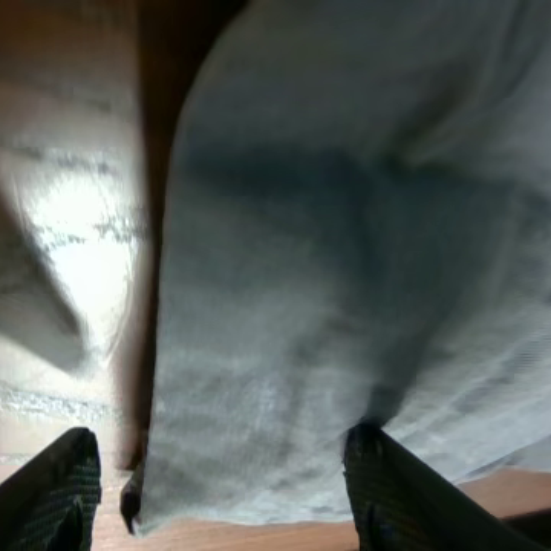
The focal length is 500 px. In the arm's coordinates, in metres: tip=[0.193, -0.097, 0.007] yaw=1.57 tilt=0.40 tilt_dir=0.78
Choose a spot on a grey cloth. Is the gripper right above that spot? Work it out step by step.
Grey cloth: pixel (436, 259)
Where the gripper would land: (201, 393)
Error right in the image ≈ 0.047 m
Error up in the image ≈ 0.027 m
Image right, in the arm's axes = (cos(yaw), sin(yaw)) = (cos(1.57), sin(1.57)) = (0.001, 1.000)
Image up, in the arm's axes = (-sin(yaw), cos(yaw)) = (-1.000, 0.001)
Move = error right × image right + error up × image up = 0.047 × (0.001, 1.000) + 0.027 × (-1.000, 0.001) = (-0.027, 0.047) m
Target = tip + move = (0.193, -0.097) + (-0.027, 0.047) = (0.166, -0.050) m
Distance to move = √((-0.027)² + 0.047²) = 0.054 m
Lined up (within 0.02 m)? 0.054 ≥ 0.02, so no
